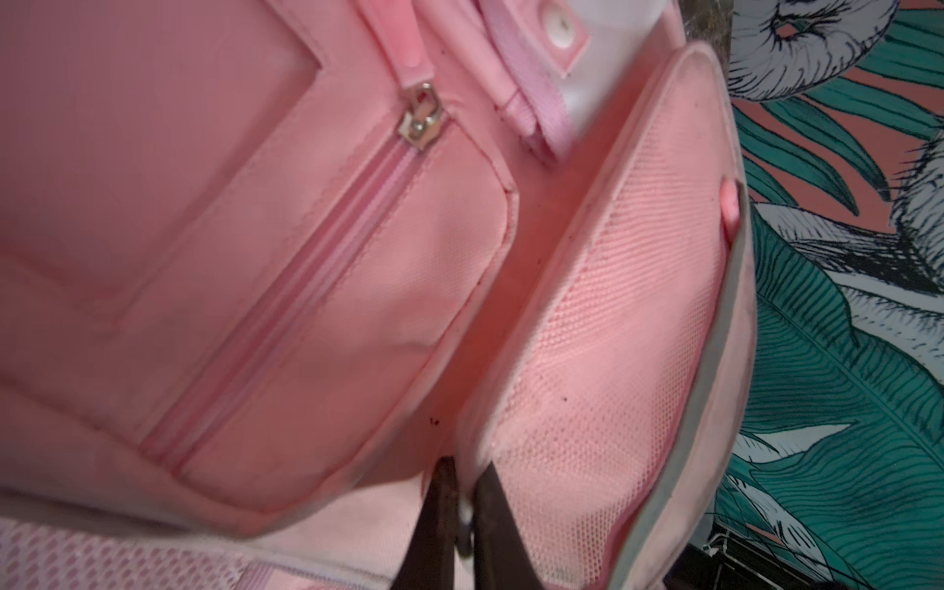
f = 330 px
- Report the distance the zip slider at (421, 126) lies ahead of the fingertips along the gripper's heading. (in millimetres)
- About 36mm.
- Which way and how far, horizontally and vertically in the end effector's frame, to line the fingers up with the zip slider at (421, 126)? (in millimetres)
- The gripper should go 10mm to the left and 83mm up.
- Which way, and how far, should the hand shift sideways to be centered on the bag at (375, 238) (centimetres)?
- Roughly 2.2cm to the left.
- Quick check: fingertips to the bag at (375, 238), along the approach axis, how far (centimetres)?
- Estimated 2.3cm.
